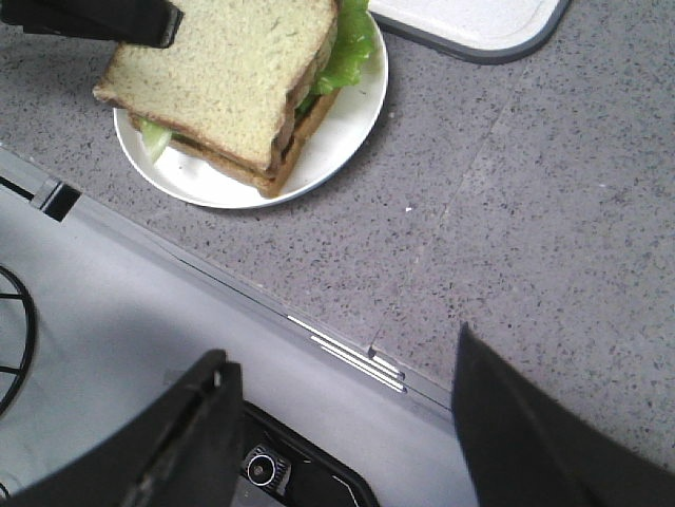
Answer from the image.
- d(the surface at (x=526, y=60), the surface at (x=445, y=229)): 5 in
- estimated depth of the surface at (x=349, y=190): 13 in
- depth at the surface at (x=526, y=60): 13 in
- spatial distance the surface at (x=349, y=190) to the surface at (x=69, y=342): 46 in
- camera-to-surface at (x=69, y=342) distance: 50 in
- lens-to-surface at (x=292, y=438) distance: 43 in
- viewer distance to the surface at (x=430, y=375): 11 in
